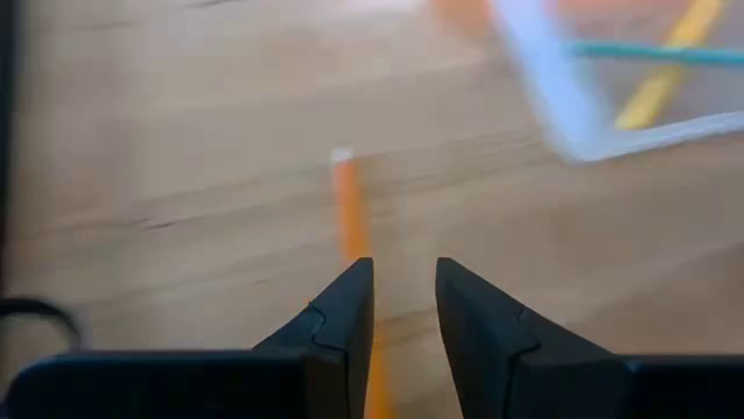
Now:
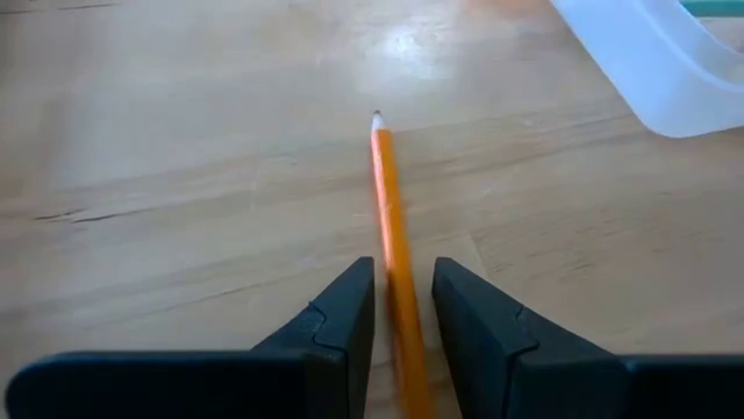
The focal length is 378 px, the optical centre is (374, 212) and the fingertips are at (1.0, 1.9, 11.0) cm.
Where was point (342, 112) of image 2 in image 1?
[335, 135]
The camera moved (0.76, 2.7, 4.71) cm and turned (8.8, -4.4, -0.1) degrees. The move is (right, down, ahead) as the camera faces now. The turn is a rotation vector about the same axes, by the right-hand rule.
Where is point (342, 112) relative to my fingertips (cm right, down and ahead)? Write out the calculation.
Match in image 1: (335, 135)
Lens distortion: small
With the camera's turn undone = (335, 135) rotated by (-8.8, 4.4, 0.1) degrees = (365, 194)
Shift in y = 194 - 112 = 82 px
Pixels from centre = 194 - 212 = -18 px
Depth = (focal length · move down - pixels from centre · move ahead) / shift = (378 · 2.7 - (-18) · 4.71) / 82 = (1020.6 - (-84.78)) / 82 = 1105.38 / 82 = 13.5 cm
Right of the camera = (x - centre x) · depth / focal length = (342 - 374) · 13.5 / 378 = -1.1 cm
Down from the camera = (y - centre y) · depth / focal length = (112 - 212) · 13.5 / 378 = -3.6 cm
From the fingertips = (right, down, depth) - fingertips = (-1.1, -3.6, 13.5) - (1.0, 1.9, 11.0) = (-2.1, -5.5, 2.5) cm
Would the fingertips close on that exact spot? no
